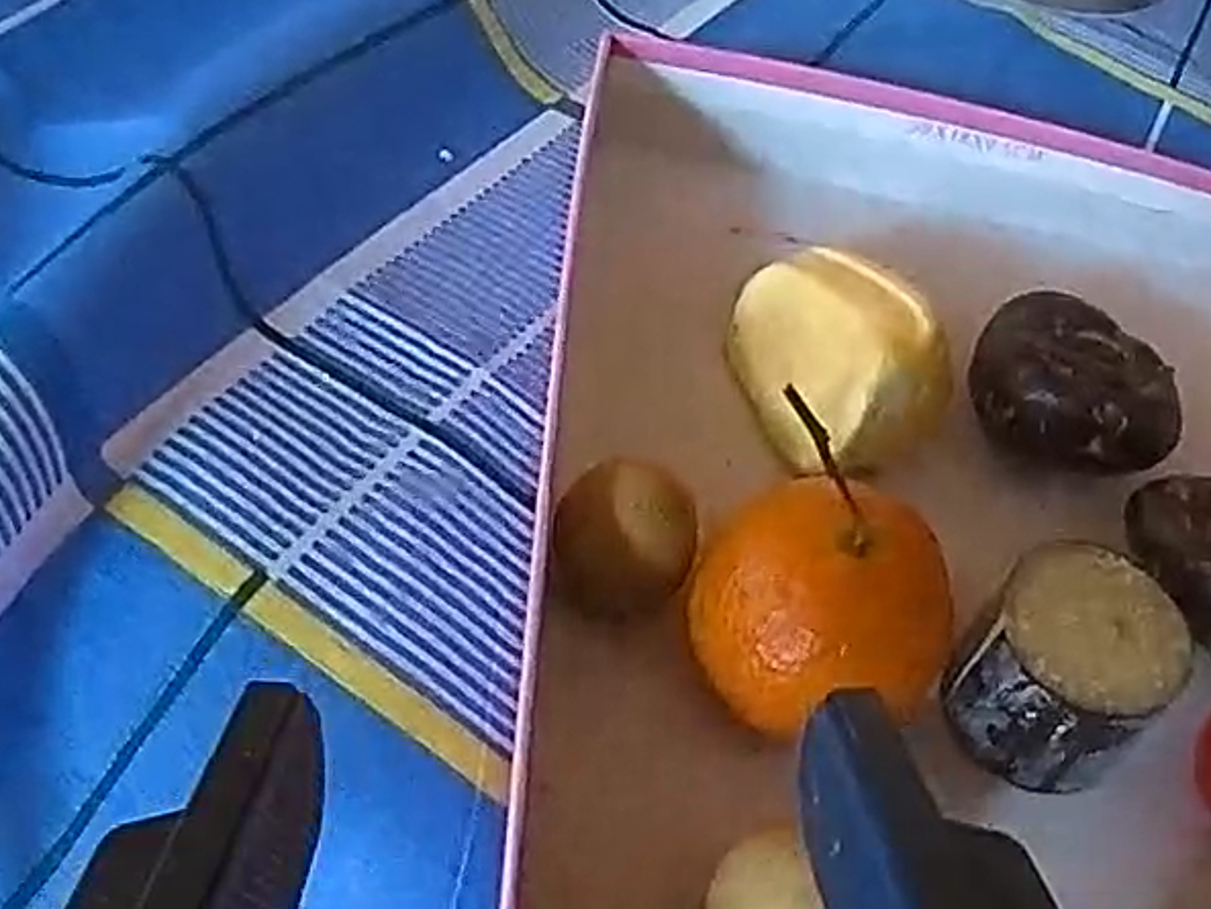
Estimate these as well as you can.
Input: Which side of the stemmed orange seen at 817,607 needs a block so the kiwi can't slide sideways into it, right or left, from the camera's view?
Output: left
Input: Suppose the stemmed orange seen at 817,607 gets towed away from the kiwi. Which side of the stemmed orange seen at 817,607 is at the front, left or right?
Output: right
